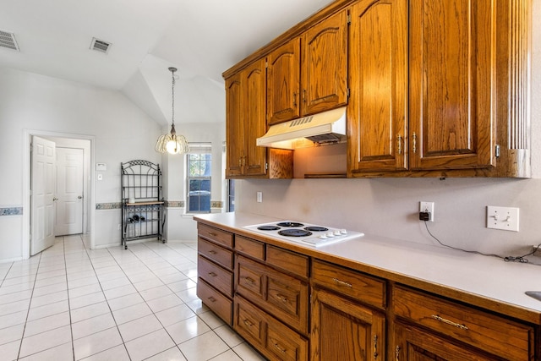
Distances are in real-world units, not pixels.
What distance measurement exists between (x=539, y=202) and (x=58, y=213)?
766cm

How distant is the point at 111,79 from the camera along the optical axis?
4.43 m

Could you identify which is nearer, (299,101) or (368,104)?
(368,104)

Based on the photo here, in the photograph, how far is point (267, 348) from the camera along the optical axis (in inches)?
69.6

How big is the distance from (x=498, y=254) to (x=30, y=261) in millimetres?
5788

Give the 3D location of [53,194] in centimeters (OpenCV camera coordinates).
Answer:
(-469, 29, 544)

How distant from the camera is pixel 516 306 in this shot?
2.59 ft

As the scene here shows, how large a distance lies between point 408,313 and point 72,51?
466cm

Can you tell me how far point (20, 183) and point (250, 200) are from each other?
13.1 ft

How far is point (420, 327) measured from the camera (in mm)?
1021

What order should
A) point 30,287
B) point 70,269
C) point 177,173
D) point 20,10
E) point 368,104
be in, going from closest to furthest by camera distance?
point 368,104
point 20,10
point 30,287
point 70,269
point 177,173

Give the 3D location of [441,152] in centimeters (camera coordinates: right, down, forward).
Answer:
(84, -14, 123)

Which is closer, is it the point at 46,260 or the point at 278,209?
the point at 278,209

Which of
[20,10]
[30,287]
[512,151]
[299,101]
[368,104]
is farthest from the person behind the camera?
[30,287]

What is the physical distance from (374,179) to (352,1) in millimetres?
1167

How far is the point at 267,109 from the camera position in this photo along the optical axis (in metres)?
2.28

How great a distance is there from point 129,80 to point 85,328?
393cm

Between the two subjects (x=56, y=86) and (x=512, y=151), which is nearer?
(x=512, y=151)

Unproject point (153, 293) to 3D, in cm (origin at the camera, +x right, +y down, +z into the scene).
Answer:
(-137, 133, 294)

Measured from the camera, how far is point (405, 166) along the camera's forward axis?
1.36 metres

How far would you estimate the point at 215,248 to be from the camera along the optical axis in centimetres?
231

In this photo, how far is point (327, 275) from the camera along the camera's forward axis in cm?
136

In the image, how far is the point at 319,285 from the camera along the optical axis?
1.41 meters
